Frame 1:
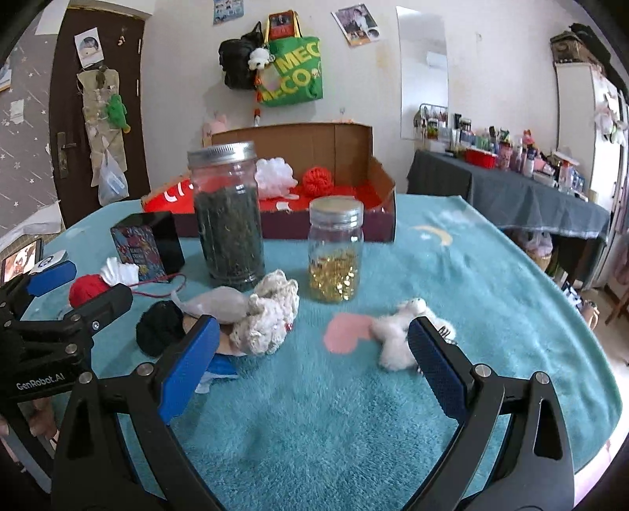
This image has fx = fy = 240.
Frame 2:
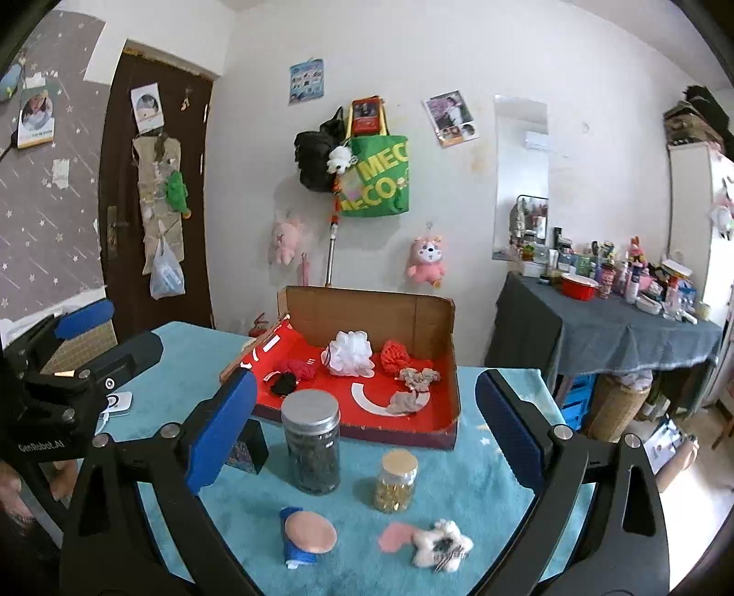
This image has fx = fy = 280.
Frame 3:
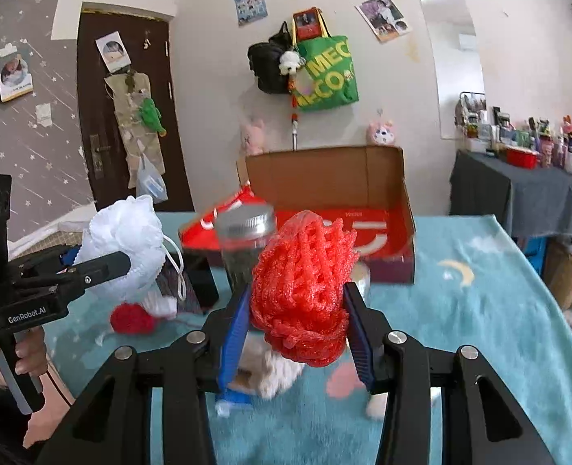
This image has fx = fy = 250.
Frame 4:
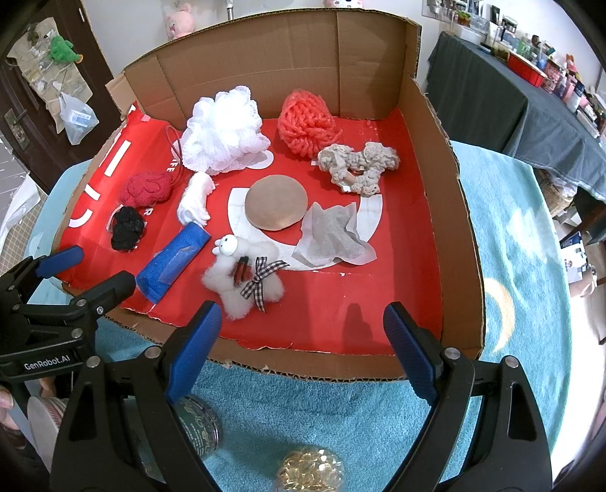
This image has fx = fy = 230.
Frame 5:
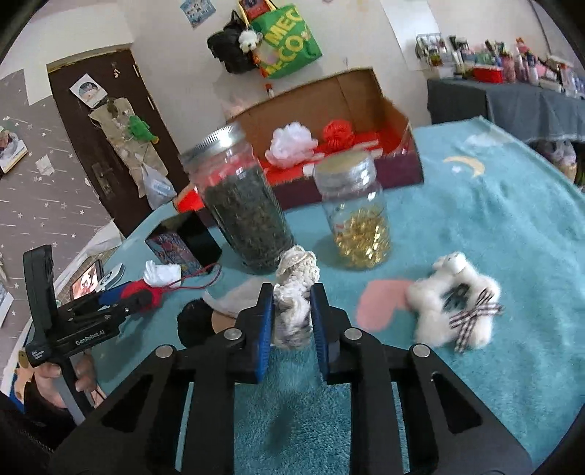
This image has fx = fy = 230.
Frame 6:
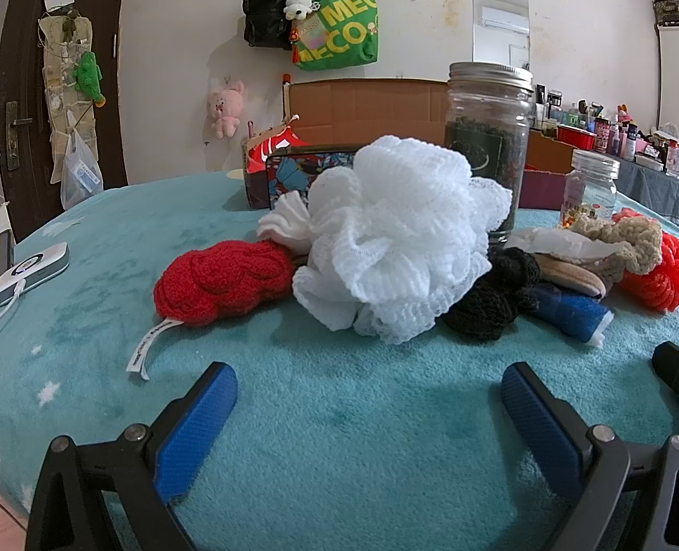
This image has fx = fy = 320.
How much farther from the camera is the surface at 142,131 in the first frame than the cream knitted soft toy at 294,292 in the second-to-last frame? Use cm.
118.0 centimeters

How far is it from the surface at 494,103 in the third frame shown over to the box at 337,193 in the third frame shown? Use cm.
about 122.3 centimeters

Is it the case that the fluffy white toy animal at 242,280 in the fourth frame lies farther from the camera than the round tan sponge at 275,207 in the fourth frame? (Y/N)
N

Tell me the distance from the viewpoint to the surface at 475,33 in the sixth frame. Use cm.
about 103.0 centimeters

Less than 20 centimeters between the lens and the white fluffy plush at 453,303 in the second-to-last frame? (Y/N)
Y

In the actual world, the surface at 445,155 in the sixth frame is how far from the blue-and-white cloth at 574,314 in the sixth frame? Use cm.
about 9.2 centimeters

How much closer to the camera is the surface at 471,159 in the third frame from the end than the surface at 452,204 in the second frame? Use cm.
108.7 centimeters

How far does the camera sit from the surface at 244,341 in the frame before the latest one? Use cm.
about 7.5 centimeters

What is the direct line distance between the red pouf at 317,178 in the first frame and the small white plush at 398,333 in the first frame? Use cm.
about 35.2 centimeters

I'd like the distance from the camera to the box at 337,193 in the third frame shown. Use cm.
about 53.4 centimeters

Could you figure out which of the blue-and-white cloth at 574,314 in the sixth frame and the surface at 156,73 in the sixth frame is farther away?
the surface at 156,73 in the sixth frame

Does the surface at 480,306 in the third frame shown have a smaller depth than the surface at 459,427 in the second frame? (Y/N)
Y

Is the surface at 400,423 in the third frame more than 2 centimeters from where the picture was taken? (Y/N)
Y

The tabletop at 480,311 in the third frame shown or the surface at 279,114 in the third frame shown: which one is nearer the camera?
the tabletop at 480,311 in the third frame shown

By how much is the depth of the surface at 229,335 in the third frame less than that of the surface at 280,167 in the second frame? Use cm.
135.9 centimeters

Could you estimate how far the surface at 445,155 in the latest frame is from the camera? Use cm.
about 11.8 centimeters

